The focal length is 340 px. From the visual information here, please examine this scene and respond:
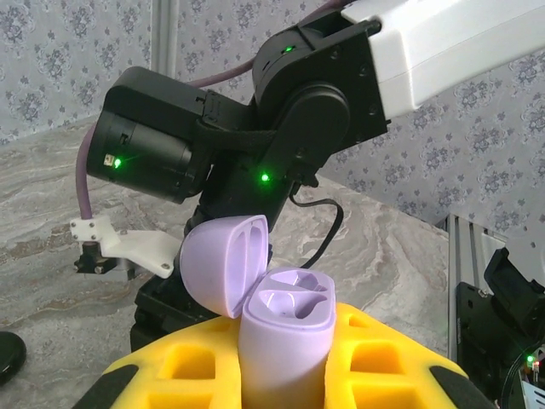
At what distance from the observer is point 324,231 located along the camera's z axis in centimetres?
54.4

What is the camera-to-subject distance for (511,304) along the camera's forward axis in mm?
357

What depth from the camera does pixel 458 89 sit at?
58.6cm

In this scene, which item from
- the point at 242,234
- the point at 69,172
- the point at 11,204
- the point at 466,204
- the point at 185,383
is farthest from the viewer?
the point at 466,204

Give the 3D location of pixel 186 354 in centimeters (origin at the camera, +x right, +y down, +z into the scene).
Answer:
(-1.9, 3.1, 7.0)

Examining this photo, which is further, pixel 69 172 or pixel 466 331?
pixel 69 172

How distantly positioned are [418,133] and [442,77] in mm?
507

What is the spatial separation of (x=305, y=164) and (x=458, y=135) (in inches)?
21.78

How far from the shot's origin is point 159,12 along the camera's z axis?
2.381 ft

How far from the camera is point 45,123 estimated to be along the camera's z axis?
60.4 cm

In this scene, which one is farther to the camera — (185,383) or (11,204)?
(11,204)

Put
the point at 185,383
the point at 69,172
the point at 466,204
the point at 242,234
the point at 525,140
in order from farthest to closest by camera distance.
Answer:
1. the point at 466,204
2. the point at 525,140
3. the point at 69,172
4. the point at 242,234
5. the point at 185,383

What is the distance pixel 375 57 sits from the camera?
0.17 m

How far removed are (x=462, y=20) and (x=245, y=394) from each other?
19.3cm

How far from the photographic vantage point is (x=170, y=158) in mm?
191

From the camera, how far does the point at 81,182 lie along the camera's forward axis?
0.696 ft

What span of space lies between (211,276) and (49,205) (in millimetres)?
477

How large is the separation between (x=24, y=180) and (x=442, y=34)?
542 millimetres

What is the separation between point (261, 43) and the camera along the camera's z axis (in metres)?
0.69

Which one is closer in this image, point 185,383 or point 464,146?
point 185,383

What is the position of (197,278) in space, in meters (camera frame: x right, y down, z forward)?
(-0.017, 0.015, 0.071)

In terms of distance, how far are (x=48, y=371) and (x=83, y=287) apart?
0.301 ft

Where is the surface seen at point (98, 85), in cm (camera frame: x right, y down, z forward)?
(-36.4, -24.4, 67.7)
